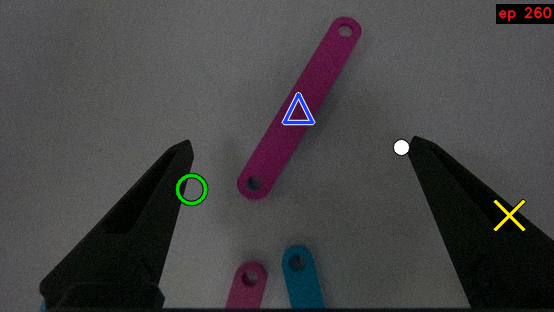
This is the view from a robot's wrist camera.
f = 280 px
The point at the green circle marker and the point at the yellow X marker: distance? About 15.4 cm.
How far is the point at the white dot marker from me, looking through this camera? About 17.7 cm.
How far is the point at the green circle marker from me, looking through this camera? About 17.5 cm.
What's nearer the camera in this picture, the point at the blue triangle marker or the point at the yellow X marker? The point at the yellow X marker.
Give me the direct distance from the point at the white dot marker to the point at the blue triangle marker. About 6.9 cm.
